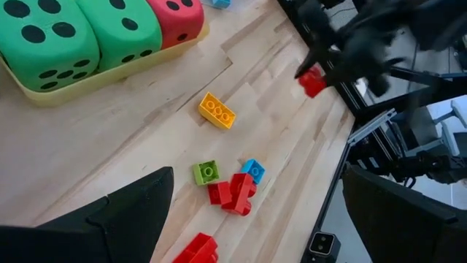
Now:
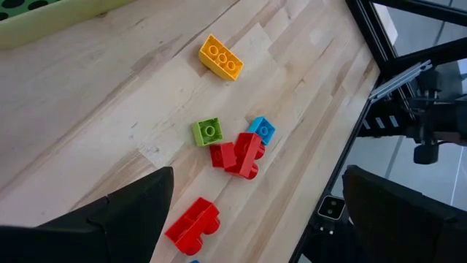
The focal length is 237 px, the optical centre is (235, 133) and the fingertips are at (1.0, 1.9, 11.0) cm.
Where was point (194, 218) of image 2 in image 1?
[195, 251]
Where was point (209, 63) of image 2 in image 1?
[207, 115]
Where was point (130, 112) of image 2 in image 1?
[141, 156]
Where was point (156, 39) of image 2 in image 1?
[164, 96]
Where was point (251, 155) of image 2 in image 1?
[244, 193]
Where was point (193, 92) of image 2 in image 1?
[193, 139]
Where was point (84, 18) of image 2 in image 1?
[109, 83]
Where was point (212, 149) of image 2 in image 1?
[210, 188]
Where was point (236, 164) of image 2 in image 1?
[232, 201]
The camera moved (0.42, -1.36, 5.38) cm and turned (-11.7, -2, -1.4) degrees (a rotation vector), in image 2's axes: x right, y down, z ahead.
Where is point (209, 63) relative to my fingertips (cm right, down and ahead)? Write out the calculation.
In image 1: (207, 115)
Lens distortion: small
Corrected for the turn = (207, 115) rotated by (11.7, 2, 1.4) degrees = (216, 64)
Disparity in x = 216 − 209 = 7 px, too small to triangulate
Depth by eye ≈ 32.1 cm
Right of the camera = (x − centre x) × depth / focal length = (209 − 235) × 32.1 / 237 = -3.5 cm
Down from the camera = (y − centre y) × depth / focal length = (63 − 133) × 32.1 / 237 = -9.5 cm
Offset = (right, down, depth) − fingertips = (-3.5, -9.5, 32.1) − (1.0, 1.9, 11.0) = (-4.5, -11.4, 21.1) cm
If I closed now, would that point be between the fingertips? no
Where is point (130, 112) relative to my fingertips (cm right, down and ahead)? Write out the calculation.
In image 1: (141, 156)
Lens distortion: small
Corrected for the turn = (141, 156) rotated by (11.7, 2, 1.4) degrees = (150, 105)
Disparity in x = 150 − 130 = 20 px
Pixels from centre = 150 − 235 = -85 px
Depth = (focal length × move right − pixels from centre × move ahead) / disparity = (237 × 0.42 − (-85) × 5.38) / 20 = (99.54 − (-457.3)) / 20 = 556.84 / 20 = 27.8 cm
Right of the camera = (x − centre x) × depth / focal length = (130 − 235) × 27.8 / 237 = -12.3 cm
Down from the camera = (y − centre y) × depth / focal length = (112 − 133) × 27.8 / 237 = -2.5 cm
Offset = (right, down, depth) − fingertips = (-12.3, -2.5, 27.8) − (1.0, 1.9, 11.0) = (-13.3, -4.4, 16.8) cm
If I closed now, would that point be between the fingertips? no
